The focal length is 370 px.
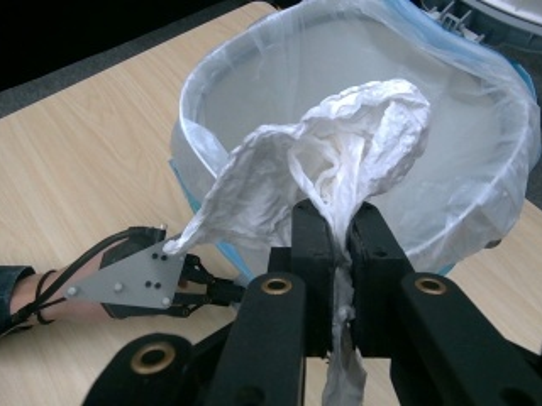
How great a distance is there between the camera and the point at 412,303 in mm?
65

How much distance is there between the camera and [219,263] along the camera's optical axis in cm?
43.0

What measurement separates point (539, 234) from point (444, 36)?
0.327 m

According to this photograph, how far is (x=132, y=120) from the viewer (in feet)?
1.772

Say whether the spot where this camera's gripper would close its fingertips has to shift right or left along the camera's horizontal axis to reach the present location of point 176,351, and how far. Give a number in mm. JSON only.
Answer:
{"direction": "left", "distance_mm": 32}

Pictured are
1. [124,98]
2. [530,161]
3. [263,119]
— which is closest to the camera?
[530,161]

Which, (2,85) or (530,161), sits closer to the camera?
(530,161)

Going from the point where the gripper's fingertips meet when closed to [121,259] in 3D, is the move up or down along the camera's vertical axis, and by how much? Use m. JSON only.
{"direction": "down", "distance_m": 0.035}

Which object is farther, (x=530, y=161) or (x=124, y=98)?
(x=124, y=98)

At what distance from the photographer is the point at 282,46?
27.6cm

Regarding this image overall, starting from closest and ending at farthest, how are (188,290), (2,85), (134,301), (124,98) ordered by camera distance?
(134,301) → (188,290) → (124,98) → (2,85)

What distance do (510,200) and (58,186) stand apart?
0.500 meters

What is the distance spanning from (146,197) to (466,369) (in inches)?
18.41

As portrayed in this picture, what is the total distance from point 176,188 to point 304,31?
27.2 cm

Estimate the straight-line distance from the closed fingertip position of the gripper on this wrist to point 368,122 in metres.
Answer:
0.036

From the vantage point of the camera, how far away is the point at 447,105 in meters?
0.282

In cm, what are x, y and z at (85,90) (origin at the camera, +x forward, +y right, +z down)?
(57.2, -27.6, -16.9)

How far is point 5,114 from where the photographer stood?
4.594 ft

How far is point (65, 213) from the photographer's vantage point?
470 millimetres

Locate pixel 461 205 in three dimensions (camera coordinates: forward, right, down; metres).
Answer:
(0.190, 0.103, 0.001)

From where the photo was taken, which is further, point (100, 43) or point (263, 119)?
point (100, 43)

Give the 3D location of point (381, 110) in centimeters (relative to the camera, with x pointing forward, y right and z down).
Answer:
(11.8, 3.7, -3.0)

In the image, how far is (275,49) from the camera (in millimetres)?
274

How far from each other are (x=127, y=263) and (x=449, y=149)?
0.259 meters

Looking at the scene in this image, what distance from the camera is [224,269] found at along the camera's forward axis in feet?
1.396

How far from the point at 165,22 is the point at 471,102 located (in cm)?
158.5

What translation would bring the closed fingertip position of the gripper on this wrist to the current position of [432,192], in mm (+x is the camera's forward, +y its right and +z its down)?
(106, 81, -13)
